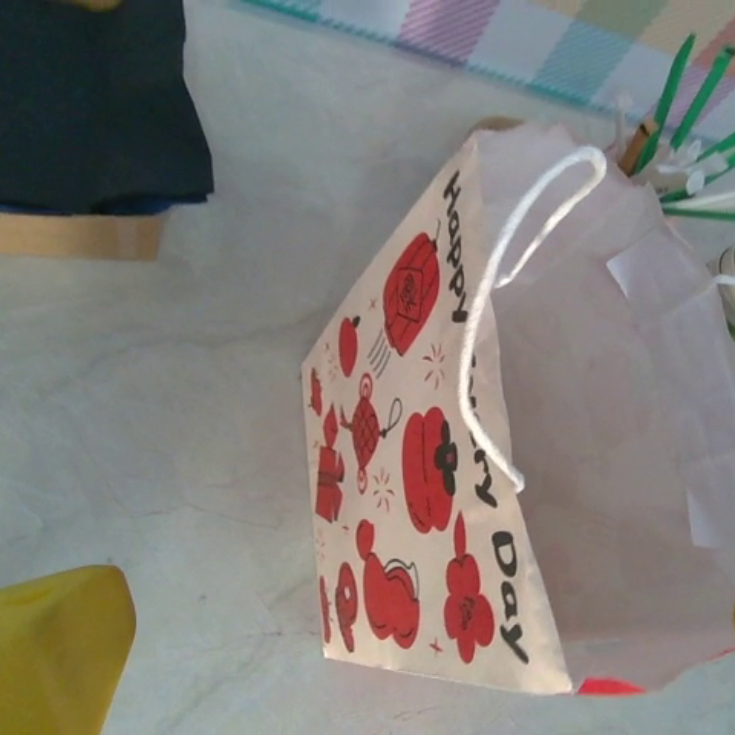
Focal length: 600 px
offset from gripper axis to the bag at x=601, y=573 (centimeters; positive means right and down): [9.4, 17.0]
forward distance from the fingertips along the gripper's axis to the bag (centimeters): 17.6
